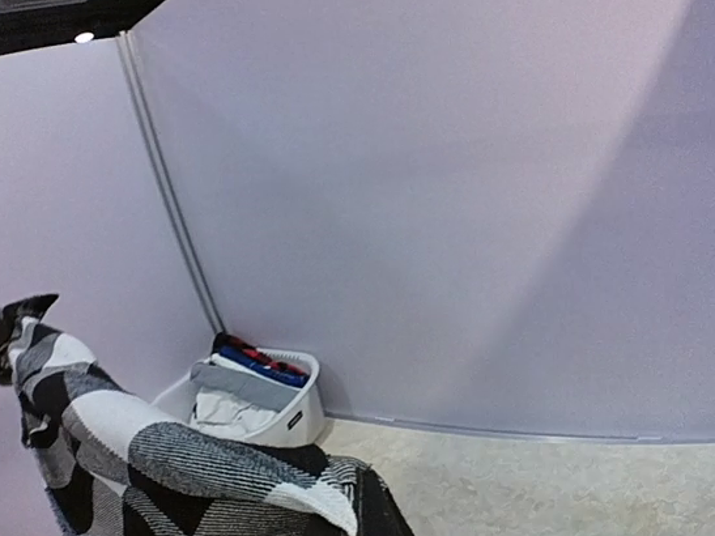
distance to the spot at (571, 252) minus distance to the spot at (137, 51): -24 centimetres
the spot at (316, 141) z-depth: 70 centimetres
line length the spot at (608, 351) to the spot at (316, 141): 56 centimetres
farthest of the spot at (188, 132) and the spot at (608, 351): The spot at (188, 132)
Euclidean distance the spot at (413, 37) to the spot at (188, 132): 50 centimetres
